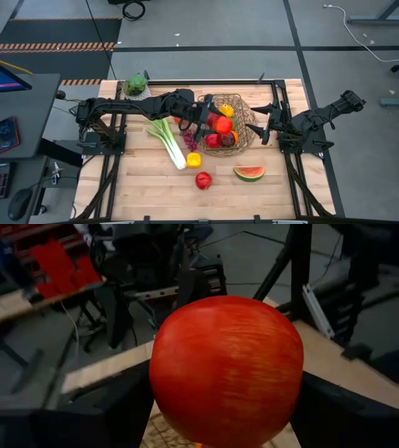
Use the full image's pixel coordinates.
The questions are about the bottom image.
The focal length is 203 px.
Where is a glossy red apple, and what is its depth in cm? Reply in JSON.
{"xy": [226, 368], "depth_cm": 6.5}
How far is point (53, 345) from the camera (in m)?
2.795
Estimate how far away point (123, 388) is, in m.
0.073
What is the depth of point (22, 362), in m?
2.428
